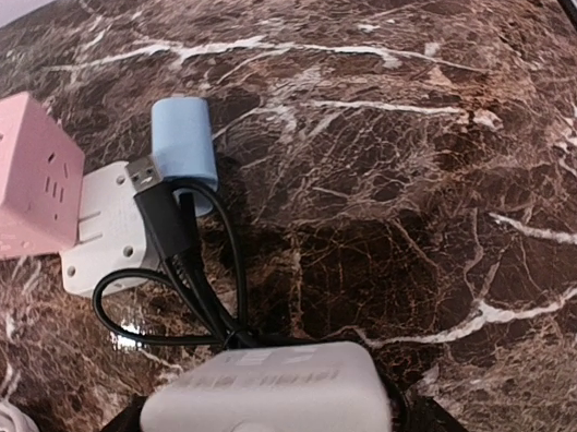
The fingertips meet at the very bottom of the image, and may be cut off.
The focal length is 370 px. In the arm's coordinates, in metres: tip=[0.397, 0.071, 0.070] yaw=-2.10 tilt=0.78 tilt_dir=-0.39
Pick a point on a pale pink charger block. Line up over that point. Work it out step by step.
Pale pink charger block: at (14, 167)
Spot straight below the gripper: (285, 420)
Gap right in the picture ≈ -0.110 m
Gap up in the picture ≈ 0.084 m
Picture right, in the arm's axes = (cos(yaw), sin(yaw)) = (cos(-2.10), sin(-2.10)) = (-0.505, -0.863)
Picture up, in the arm's axes = (-sin(yaw), cos(yaw)) = (0.863, -0.505)
Move = gap right × picture right + gap up × picture up = -0.110 × (-0.505, -0.863) + 0.084 × (0.863, -0.505) = (0.128, 0.053) m
Goal = tip + move = (0.397, 0.071) + (0.128, 0.053) = (0.525, 0.124) m
Length of the move = √(0.128² + 0.053²) = 0.139 m
Already lined up (within 0.02 m)? 0.139 ≥ 0.02, so no
